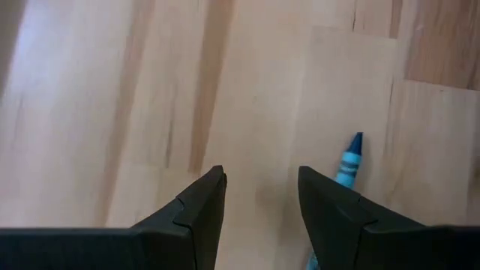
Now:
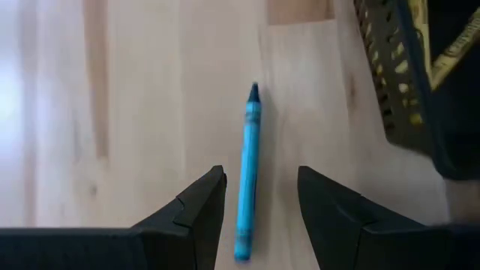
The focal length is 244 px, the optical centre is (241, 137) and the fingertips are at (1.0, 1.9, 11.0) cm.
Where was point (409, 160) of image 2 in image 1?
out of view
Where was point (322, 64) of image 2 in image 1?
[452, 136]
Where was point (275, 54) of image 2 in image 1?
[404, 111]
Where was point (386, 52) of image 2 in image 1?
out of view
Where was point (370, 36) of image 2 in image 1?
out of view
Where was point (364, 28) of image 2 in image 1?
out of view
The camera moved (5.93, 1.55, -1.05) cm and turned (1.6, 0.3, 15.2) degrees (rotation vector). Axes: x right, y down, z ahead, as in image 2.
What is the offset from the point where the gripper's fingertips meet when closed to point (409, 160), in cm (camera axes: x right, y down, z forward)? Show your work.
Match in image 1: out of view, so can't triangulate
Depth: about 12.7 cm
Right of the camera = (x - centre x) * depth / focal length = (409 - 241) * 12.7 / 244 = 8.7 cm
Down from the camera = (y - centre y) * depth / focal length = (160 - 137) * 12.7 / 244 = 1.2 cm
Offset = (right, down, depth) - fingertips = (8.7, 1.2, 12.7) - (1.0, 1.9, 11.0) = (7.7, -0.7, 1.7) cm
Would the fingertips close on that exact spot? no
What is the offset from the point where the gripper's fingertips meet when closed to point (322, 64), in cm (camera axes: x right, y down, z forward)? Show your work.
Match in image 1: (452, 136)
Lens distortion: small
Corrected for the turn = (452, 136) rotated by (-1.6, -0.3, -15.2) degrees = (443, 88)
Parallax in x = 443 - 322 = 121 px
Pixels from centre = 443 - 241 = 202 px
Depth = (focal length * move right - pixels from centre * move ahead) / parallax = (244 * 5.93 - 202 * (-1.05)) / 121 = (1446.92 - (-212.1)) / 121 = 1659.02 / 121 = 13.7 cm
Right of the camera = (x - centre x) * depth / focal length = (322 - 241) * 13.7 / 244 = 4.5 cm
Down from the camera = (y - centre y) * depth / focal length = (64 - 137) * 13.7 / 244 = -4.1 cm
Offset = (right, down, depth) - fingertips = (4.5, -4.1, 13.7) - (1.0, 1.9, 11.0) = (3.5, -6.0, 2.7) cm
Would the fingertips close on that exact spot? no
